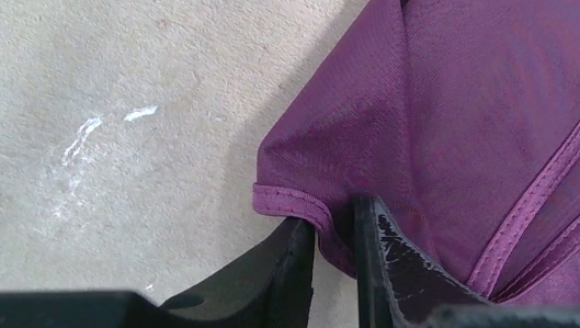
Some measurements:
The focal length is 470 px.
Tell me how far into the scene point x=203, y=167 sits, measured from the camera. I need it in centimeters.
15.1 cm.
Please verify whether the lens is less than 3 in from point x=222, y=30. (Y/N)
N.
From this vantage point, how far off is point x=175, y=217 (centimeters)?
15.4 cm.
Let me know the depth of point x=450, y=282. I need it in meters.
0.084 m.
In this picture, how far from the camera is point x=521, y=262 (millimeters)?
154 mm.
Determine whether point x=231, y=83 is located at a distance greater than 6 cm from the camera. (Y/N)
Y.
